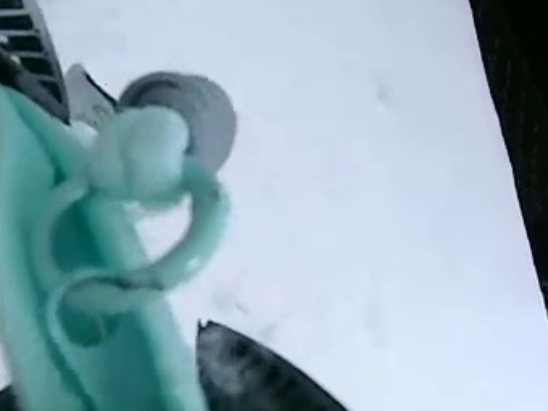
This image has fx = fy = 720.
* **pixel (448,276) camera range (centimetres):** 46.1
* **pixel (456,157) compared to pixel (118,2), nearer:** pixel (118,2)
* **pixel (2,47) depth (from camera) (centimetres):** 12.3
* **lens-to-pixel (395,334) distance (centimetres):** 42.6
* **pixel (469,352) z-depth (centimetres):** 46.5
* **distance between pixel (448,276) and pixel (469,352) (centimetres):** 5.0
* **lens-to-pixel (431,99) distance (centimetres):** 47.2
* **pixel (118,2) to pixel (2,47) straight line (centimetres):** 22.5
